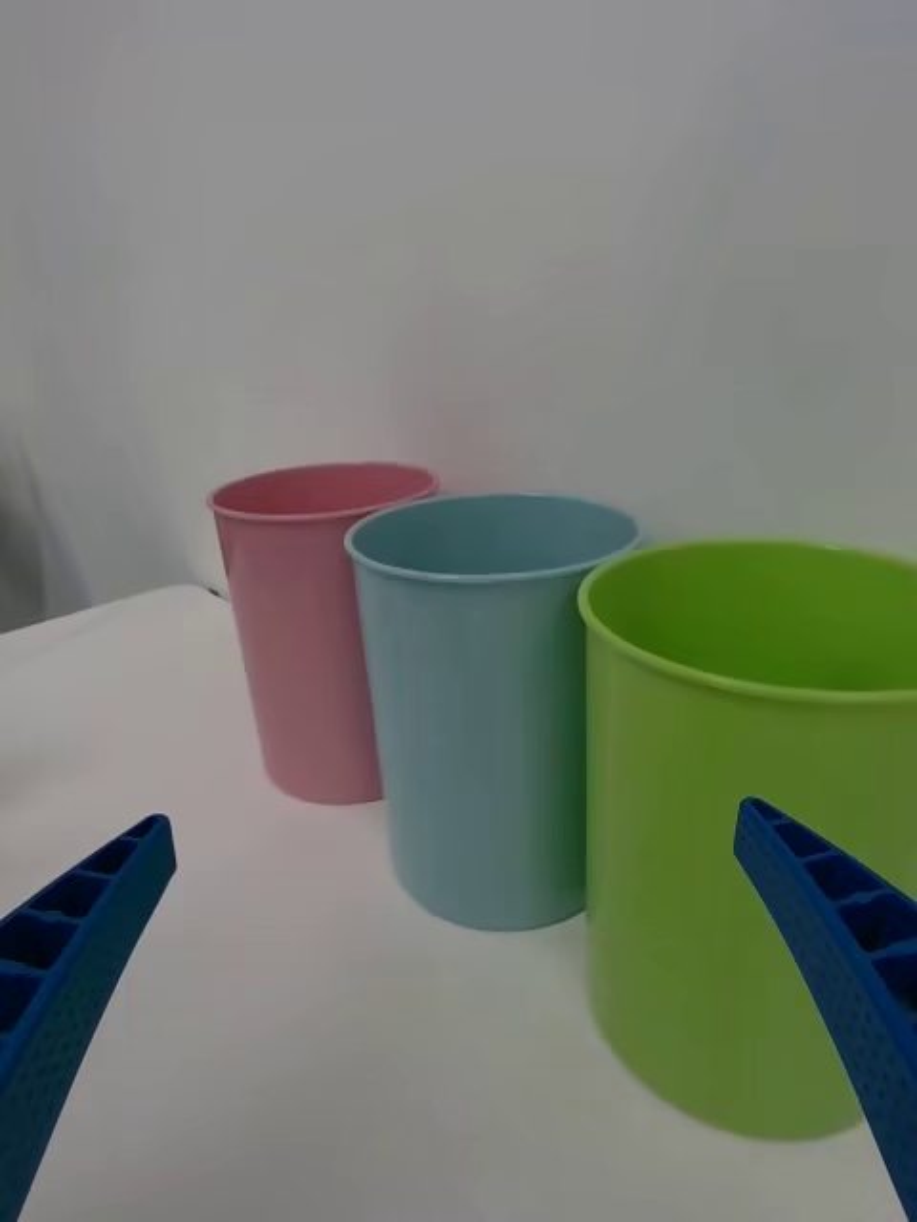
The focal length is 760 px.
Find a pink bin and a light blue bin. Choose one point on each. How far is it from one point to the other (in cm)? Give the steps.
Pink bin: pixel (291, 579), depth ≈ 48.5 cm
Light blue bin: pixel (476, 642), depth ≈ 36.0 cm
Difference in the image plane ≈ 12.0 cm
Depth difference = 48.5 − 36.0 = 12.5 cm
Straight-line distance = √(difference in the image plane² + depth difference²) = √(12.0² + 12.5²) = 17.3 cm
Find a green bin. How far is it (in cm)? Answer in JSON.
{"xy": [692, 684], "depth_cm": 25.2}
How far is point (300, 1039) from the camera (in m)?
0.38
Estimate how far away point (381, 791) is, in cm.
55.6
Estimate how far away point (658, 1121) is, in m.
0.33
